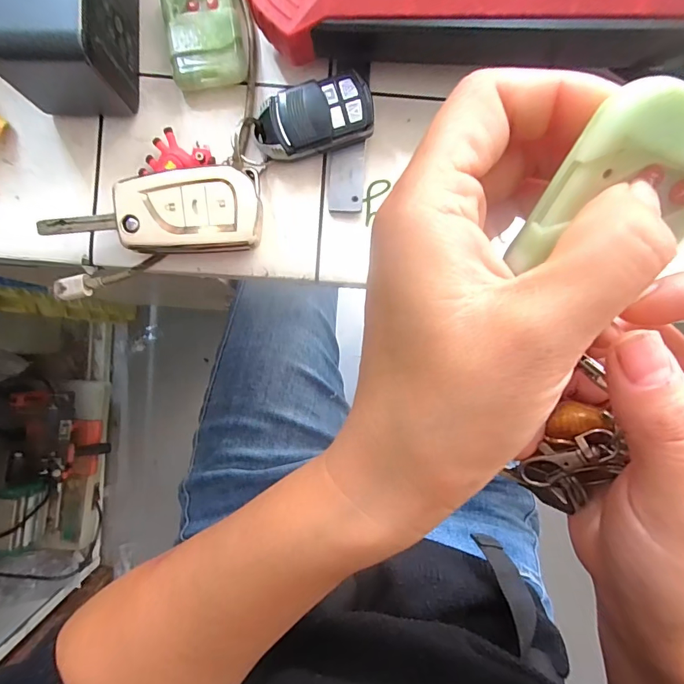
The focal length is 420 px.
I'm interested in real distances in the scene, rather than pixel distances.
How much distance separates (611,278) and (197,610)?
0.506 feet

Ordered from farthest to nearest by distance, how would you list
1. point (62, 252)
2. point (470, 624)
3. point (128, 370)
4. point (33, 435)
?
point (128, 370) → point (33, 435) → point (470, 624) → point (62, 252)

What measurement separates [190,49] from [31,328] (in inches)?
32.20

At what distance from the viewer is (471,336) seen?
0.093 meters

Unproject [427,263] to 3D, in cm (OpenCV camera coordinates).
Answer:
(1.9, -1.8, 9.6)

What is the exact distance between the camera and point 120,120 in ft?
0.739

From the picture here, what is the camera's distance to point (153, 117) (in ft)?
0.739

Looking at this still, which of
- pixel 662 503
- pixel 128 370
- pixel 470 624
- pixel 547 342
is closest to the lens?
pixel 547 342

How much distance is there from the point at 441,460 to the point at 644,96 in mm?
91

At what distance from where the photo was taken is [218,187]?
7.93 inches

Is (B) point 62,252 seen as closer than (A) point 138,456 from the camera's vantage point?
Yes

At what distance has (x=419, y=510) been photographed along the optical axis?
10.6cm

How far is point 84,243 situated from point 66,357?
2.658 ft

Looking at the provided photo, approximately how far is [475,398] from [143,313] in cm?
93.1

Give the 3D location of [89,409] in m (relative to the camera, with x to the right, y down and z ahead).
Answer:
(-0.509, 0.136, 0.851)

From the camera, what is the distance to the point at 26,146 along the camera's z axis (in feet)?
0.729

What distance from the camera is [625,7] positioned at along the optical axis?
0.178 meters

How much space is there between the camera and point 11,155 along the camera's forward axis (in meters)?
0.222

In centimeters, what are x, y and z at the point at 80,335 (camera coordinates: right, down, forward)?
(-56.4, -1.3, 91.0)

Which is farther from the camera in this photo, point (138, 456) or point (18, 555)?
point (138, 456)

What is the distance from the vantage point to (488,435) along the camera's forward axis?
9.6cm

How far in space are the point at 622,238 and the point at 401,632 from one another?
9.20 inches

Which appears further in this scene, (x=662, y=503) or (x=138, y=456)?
(x=138, y=456)
